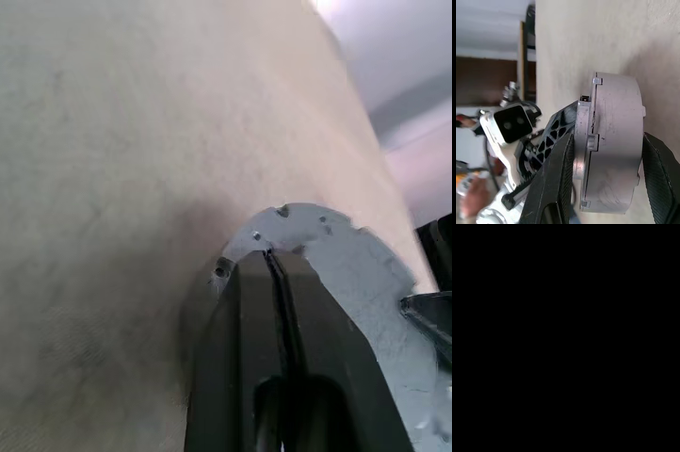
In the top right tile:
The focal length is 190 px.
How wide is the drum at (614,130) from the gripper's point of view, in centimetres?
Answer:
3.3 cm
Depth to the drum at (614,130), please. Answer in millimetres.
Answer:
86 mm
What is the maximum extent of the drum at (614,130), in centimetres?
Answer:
7.5 cm
